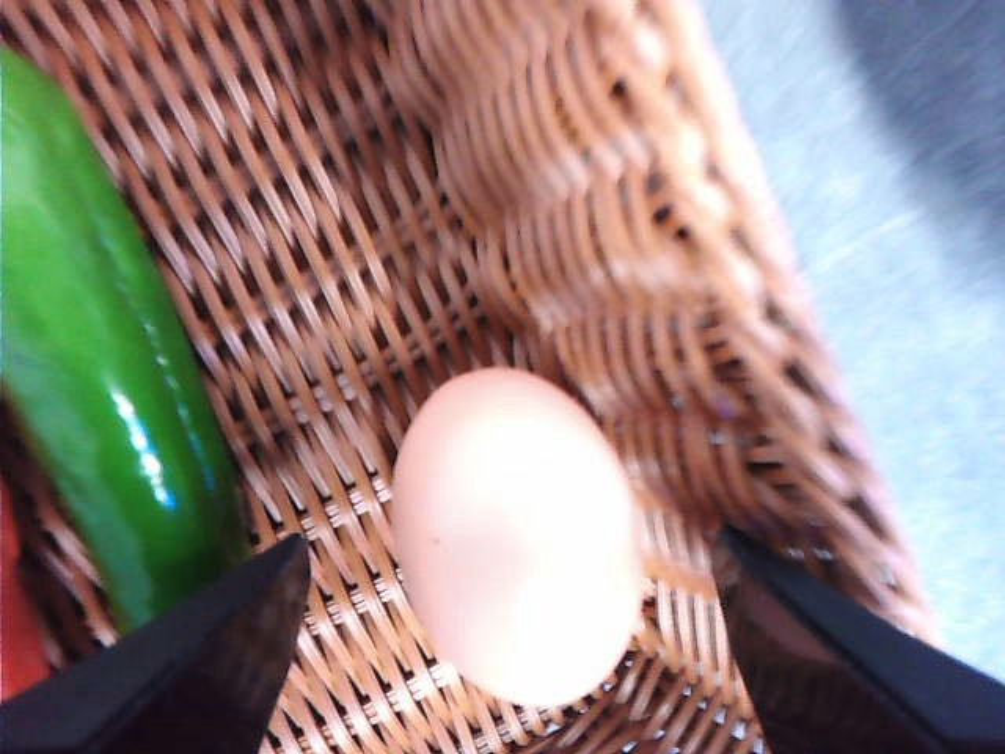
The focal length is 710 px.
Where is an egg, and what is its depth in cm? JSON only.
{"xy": [515, 534], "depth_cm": 11.9}
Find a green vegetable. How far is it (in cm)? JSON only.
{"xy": [102, 393], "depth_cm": 11.0}
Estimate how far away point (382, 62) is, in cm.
14.0
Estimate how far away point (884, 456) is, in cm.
18.0
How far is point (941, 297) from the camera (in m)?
0.176
